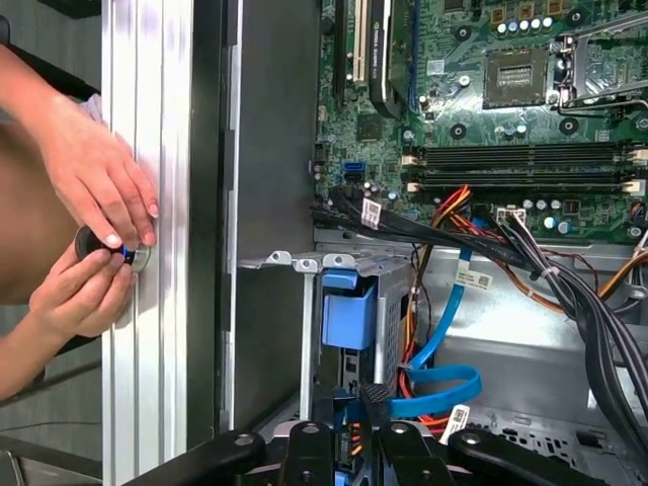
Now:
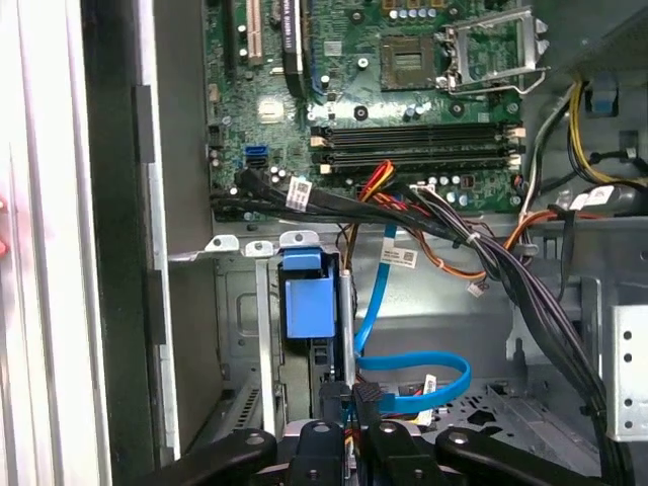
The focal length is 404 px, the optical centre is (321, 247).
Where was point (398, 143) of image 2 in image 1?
[494, 162]
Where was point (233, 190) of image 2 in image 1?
[330, 202]
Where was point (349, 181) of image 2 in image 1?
[437, 200]
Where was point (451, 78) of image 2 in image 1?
[563, 92]
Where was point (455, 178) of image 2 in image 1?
[554, 203]
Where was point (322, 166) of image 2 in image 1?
[409, 185]
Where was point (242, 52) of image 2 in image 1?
[348, 76]
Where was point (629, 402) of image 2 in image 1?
out of view
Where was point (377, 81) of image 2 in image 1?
[479, 98]
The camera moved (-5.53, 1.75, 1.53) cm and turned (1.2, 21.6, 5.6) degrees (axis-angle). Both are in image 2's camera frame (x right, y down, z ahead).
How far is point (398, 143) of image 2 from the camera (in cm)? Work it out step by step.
In image 1: (494, 162)
Lens distortion: small
With the camera's turn undone = (494, 162) rotated by (-1.2, -21.6, -5.6) degrees = (324, 169)
Parallax in x = 324 − 398 = -74 px
Pixels from centre = 324 − 321 = 3 px
Depth = (focal length × move right − pixels from centre × move ahead) ÷ parallax = (404 × (-5.53) − 3 × 1.53) ÷ (-74) = (-2234.12 − 4.59) ÷ (-74) = -2238.71 ÷ (-74) = 30.3 cm
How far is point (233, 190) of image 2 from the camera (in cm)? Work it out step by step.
In image 1: (330, 202)
Lens distortion: small
With the camera's turn undone = (330, 202) rotated by (-1.2, -21.6, -5.6) degrees = (167, 215)
Parallax in x = 167 − 233 = -66 px
Pixels from centre = 167 − 321 = -154 px
Depth = (focal length × move right − pixels from centre × move ahead) ÷ parallax = (404 × (-5.53) − (-154) × 1.53) ÷ (-66) = (-2234.12 − (-235.62)) ÷ (-66) = -1998.5 ÷ (-66) = 30.3 cm
